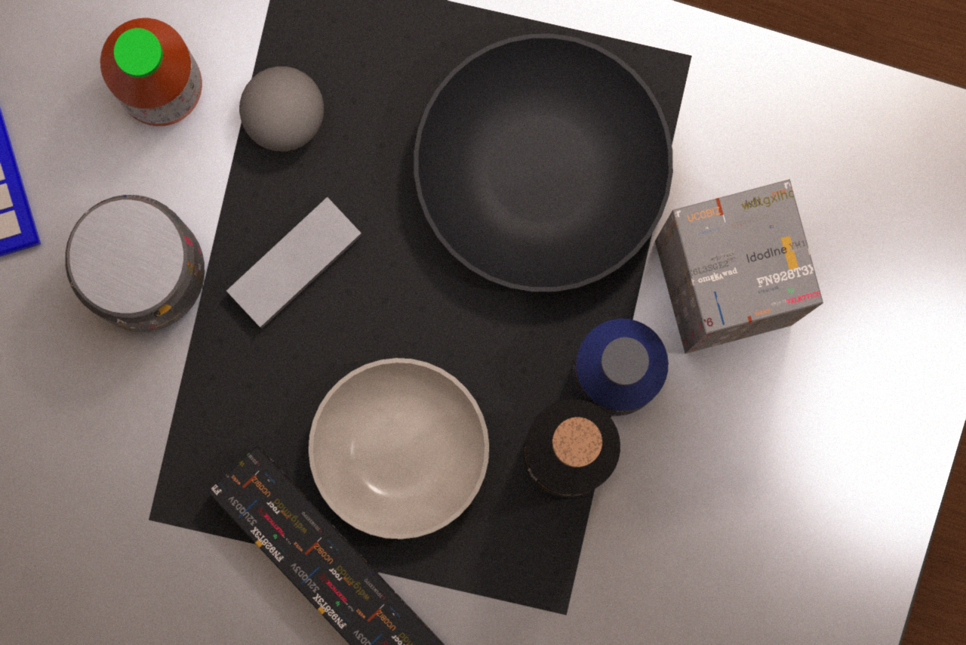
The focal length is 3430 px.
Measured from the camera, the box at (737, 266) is 2.11 m away.
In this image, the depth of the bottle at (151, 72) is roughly 2.18 m.
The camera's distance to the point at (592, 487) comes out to 2.17 m.
